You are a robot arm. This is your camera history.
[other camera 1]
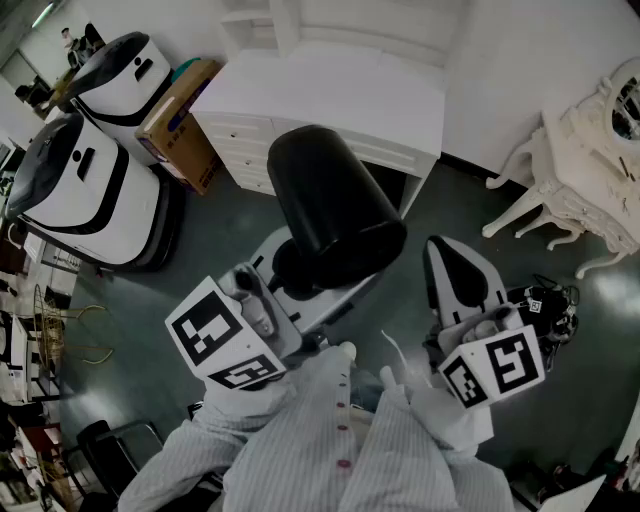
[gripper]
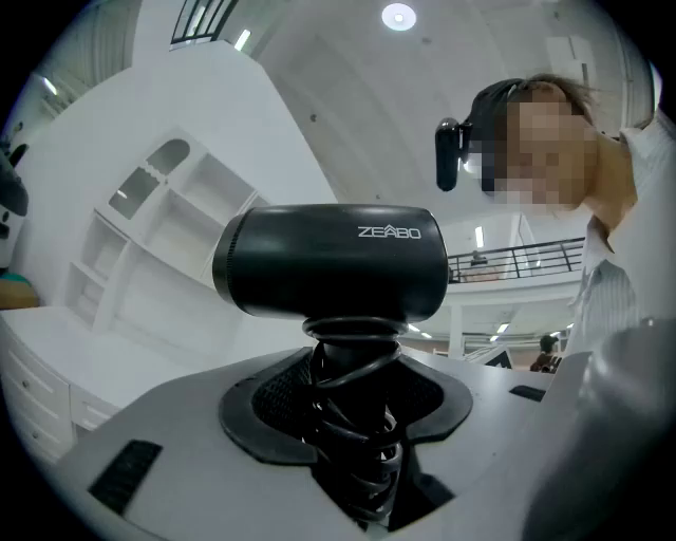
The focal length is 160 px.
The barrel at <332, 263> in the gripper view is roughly 7cm across.
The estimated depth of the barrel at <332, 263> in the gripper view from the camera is 8cm.
